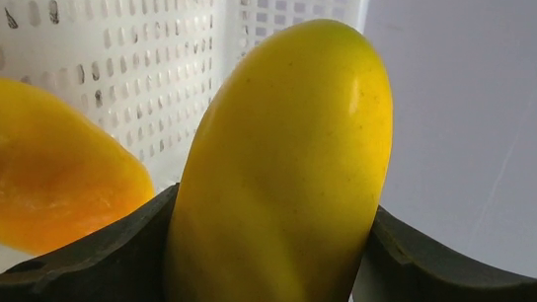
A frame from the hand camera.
Q1. If I poke the basket seen at x=123, y=8 on its right side, will it slide toward the centre of the photo?
A1. no

Q2. In which direction, right or left, would the basket seen at x=123, y=8 travel across the frame if it were taken away from the middle?
A2. left

